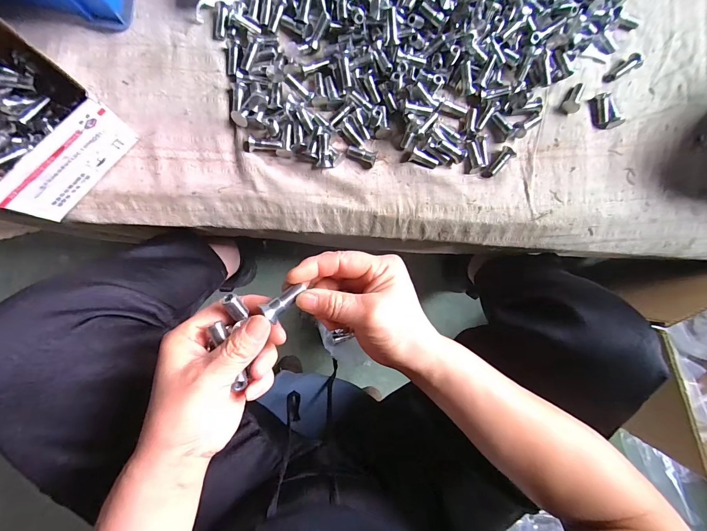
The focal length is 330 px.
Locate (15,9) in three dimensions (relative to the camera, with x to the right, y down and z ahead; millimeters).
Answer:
(-360, -272, 349)

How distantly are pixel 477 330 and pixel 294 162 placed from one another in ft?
0.939

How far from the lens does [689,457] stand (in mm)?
451

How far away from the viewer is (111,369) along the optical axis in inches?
10.45

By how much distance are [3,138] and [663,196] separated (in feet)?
2.463

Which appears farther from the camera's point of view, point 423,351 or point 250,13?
point 250,13

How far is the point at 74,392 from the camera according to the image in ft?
0.795

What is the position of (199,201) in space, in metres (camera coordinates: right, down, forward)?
(-0.174, -0.072, 0.369)

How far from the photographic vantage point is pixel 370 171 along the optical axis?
15.39 inches

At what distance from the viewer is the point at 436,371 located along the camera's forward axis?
23.6 centimetres

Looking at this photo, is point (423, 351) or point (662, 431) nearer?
point (423, 351)

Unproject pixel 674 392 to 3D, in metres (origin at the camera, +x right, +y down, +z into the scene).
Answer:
(0.427, 0.168, 0.436)

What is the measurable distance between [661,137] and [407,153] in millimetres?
338

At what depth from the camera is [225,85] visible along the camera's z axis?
0.381 m

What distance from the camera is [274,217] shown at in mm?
383

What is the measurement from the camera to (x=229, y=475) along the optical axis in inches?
13.34

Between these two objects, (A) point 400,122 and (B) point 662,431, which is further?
(B) point 662,431

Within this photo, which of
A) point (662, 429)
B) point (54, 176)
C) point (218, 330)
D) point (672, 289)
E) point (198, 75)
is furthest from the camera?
point (672, 289)

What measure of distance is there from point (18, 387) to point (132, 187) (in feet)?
0.722

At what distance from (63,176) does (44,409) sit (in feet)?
0.715

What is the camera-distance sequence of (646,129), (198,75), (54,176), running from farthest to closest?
(646,129) > (198,75) > (54,176)

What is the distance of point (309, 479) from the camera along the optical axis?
0.340 m

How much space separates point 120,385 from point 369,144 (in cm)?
34.8
